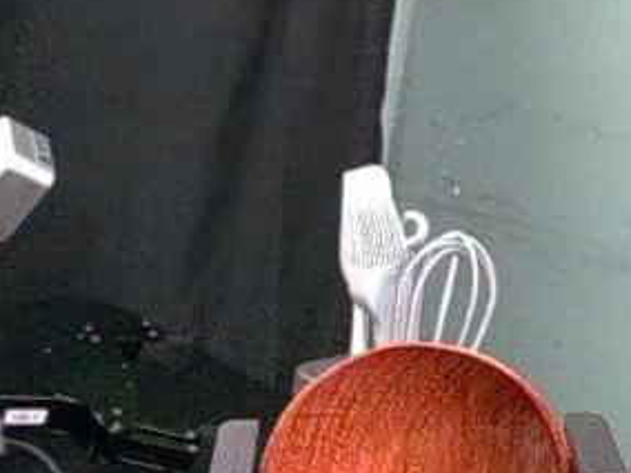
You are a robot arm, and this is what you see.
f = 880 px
- depth at the spot at pixel (358,147): 104.8 cm
- the spot at pixel (436,132) observed depth: 103.2 cm
- Distance (the spot at pixel (436,132), the spot at pixel (178,229)): 32.1 cm
- depth reading for the spot at pixel (458,169): 101.4 cm
- the spot at pixel (178,229) z-depth: 100.4 cm
- the spot at pixel (449,5) z-depth: 100.8 cm
